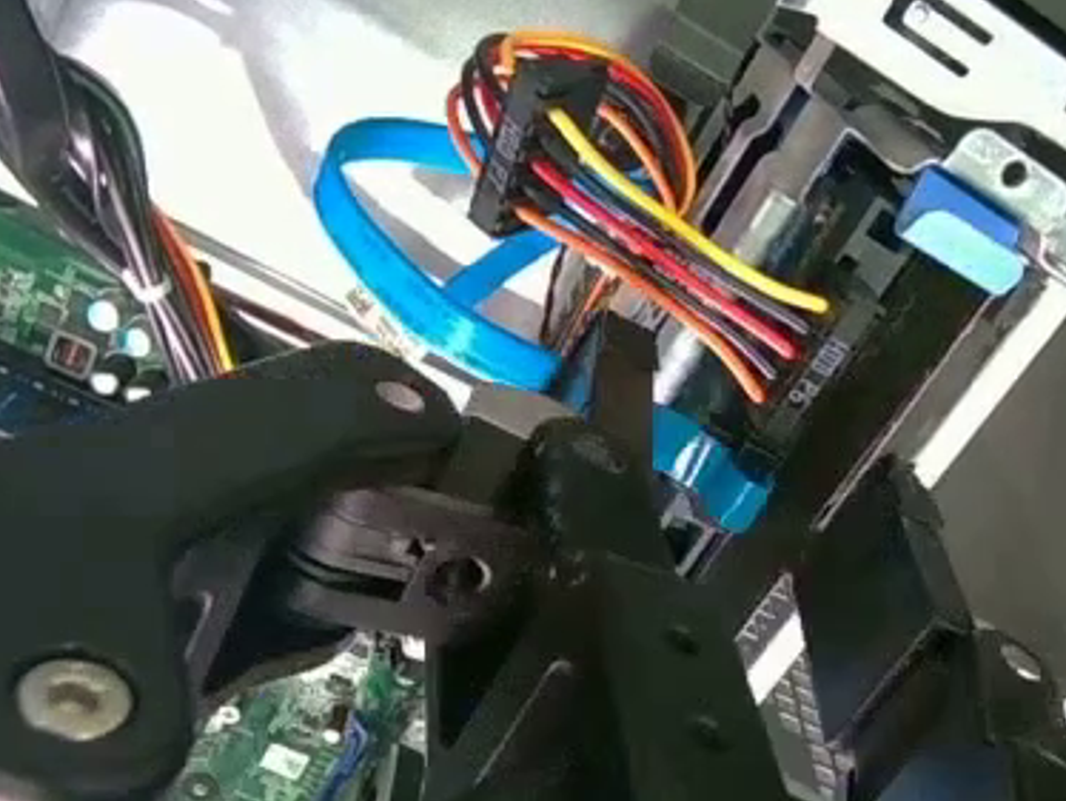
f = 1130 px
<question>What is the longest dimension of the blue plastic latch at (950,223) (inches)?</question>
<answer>Roughly 0.7 in.</answer>
